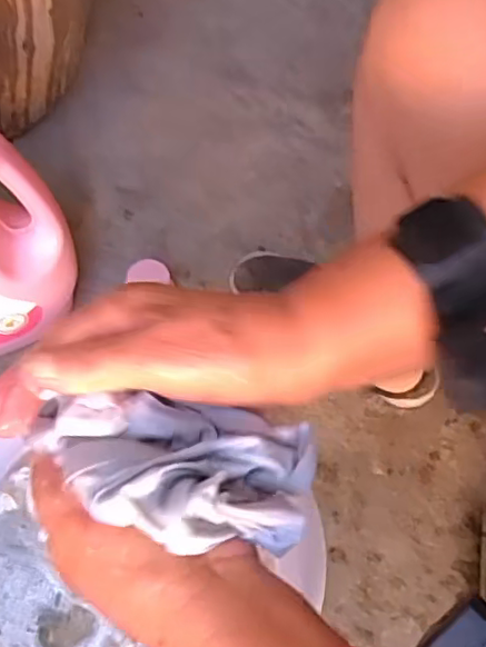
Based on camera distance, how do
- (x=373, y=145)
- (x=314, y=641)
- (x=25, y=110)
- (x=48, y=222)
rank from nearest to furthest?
1. (x=314, y=641)
2. (x=373, y=145)
3. (x=48, y=222)
4. (x=25, y=110)

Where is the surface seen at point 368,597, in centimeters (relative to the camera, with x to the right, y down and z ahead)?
(12.0, 26.3, 64.5)

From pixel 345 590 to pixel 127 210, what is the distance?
50.7 centimetres

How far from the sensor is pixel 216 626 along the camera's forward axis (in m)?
0.25

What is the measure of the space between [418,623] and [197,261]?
0.45 meters

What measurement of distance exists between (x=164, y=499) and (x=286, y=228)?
2.065 feet

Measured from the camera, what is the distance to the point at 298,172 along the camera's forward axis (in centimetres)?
89.2

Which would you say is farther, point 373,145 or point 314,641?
point 373,145

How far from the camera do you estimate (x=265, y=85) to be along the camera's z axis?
95.6 cm

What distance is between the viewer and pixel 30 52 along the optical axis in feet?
2.46

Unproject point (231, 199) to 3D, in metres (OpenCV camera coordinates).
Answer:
(-0.016, -0.151, 0.864)

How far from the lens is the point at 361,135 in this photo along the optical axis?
1.602ft

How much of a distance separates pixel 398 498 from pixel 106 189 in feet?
1.65

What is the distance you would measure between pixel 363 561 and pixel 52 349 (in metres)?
0.47

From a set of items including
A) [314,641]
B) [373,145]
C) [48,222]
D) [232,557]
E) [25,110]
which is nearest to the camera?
[314,641]

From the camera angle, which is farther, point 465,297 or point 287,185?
point 287,185

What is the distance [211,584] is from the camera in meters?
0.26

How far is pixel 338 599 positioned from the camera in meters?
0.64

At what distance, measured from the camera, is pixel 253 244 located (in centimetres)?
83.8

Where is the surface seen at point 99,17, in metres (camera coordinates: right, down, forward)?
(-0.202, -0.423, 0.981)

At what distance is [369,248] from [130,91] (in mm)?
710

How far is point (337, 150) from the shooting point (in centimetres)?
93.3

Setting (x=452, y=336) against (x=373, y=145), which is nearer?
(x=452, y=336)
